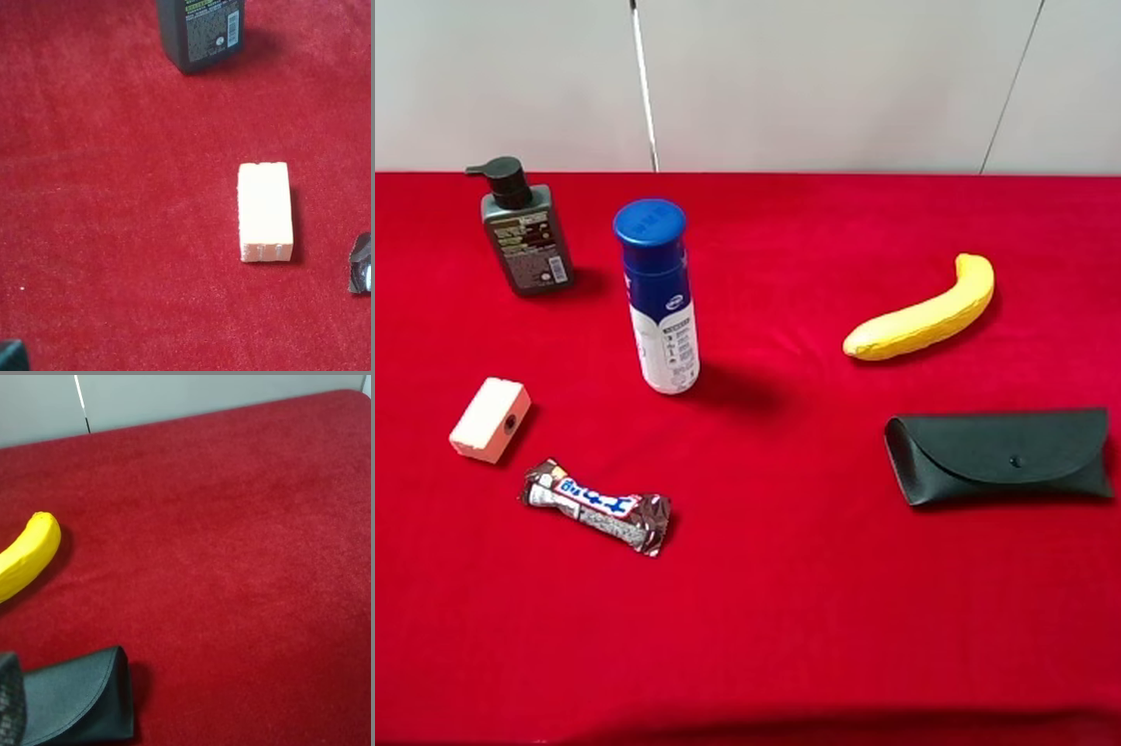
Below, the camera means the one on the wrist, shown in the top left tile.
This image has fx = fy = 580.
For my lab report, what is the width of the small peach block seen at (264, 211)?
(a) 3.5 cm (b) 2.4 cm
a
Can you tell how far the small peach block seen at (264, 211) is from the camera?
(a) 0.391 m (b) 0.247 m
a
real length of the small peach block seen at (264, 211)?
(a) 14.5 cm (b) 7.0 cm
b
